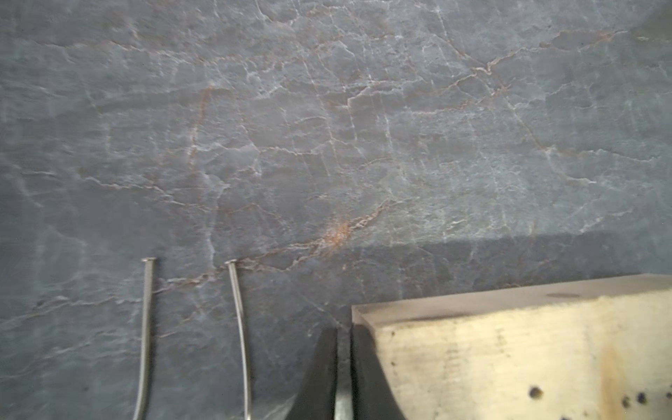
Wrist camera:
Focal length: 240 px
- finger alignment to the pale wooden block @ [508, 356]: Right 2.8 inches and down 0.3 inches.
